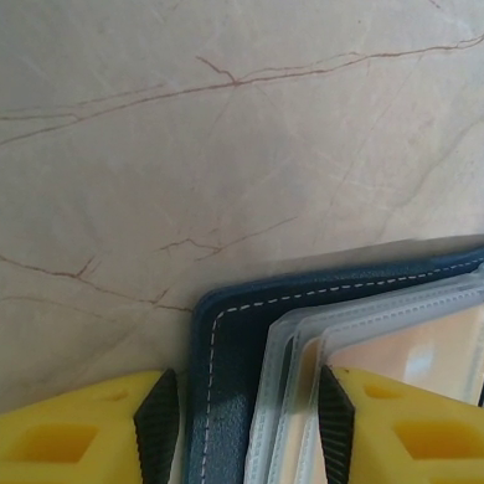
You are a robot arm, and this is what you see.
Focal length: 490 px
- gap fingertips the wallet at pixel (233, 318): 0.6 inches.
